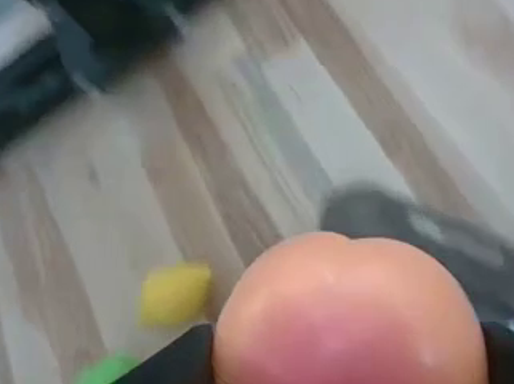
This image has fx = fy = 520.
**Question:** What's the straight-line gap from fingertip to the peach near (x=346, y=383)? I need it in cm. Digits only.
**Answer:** 2.7

